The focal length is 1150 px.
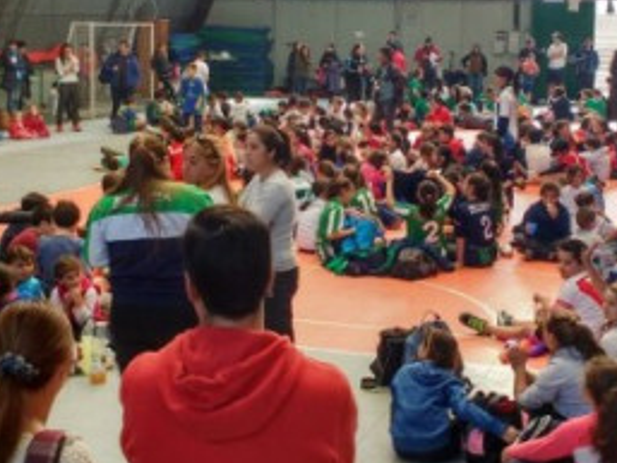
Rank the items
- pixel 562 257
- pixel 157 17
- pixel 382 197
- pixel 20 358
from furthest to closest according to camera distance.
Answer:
pixel 157 17 > pixel 382 197 > pixel 562 257 > pixel 20 358

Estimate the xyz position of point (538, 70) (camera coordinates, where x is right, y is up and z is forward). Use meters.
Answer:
(6.09, 4.24, 30.05)

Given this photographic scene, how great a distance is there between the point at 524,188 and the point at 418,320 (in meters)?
7.03

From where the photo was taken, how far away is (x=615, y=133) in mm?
17843

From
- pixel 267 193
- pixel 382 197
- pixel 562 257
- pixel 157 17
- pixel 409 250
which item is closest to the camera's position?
pixel 267 193

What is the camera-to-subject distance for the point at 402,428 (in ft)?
21.1

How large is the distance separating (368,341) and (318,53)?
1055 inches

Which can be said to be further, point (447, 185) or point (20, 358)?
point (447, 185)

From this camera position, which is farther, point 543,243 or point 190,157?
point 543,243

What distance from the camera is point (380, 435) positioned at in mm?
6823

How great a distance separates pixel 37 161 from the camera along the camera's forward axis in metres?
19.1

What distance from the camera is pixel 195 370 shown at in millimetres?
2503

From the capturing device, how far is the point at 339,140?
1545cm

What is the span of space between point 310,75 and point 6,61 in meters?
11.4

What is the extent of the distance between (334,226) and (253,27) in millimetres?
24112

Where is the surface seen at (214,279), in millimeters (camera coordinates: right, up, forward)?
(-204, -105, 2543)

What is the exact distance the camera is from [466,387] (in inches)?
256

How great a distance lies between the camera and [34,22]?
27820 mm

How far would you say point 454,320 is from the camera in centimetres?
977

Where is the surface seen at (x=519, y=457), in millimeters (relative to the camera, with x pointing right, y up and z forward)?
(1035, -1103, 5641)

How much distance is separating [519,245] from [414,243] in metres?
1.40

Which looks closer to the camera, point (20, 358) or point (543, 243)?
point (20, 358)

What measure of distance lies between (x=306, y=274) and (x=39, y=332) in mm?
8669
